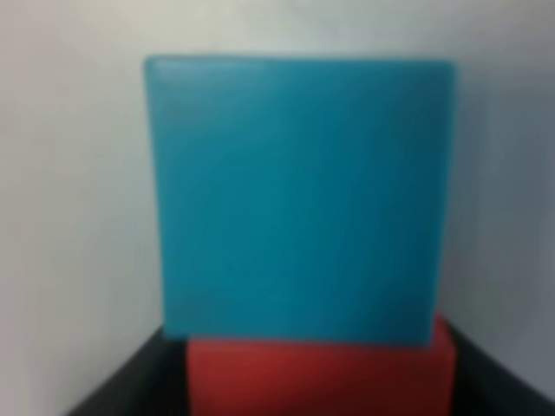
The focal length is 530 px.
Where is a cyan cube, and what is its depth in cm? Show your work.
Location: (299, 199)
Endpoints: (293, 339), (299, 60)
Size in the image = √((299 - 293)² + (339 - 60)²) = 279 px
Physical size ≈ 4.7 cm
Depth = focal length · physical size / size in the image = 530 · 4.7 / 279 = 8.9 cm
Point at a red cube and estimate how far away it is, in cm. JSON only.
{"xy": [322, 378], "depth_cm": 9.5}
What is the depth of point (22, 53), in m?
0.111
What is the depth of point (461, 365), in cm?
11.1
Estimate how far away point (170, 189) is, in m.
0.085
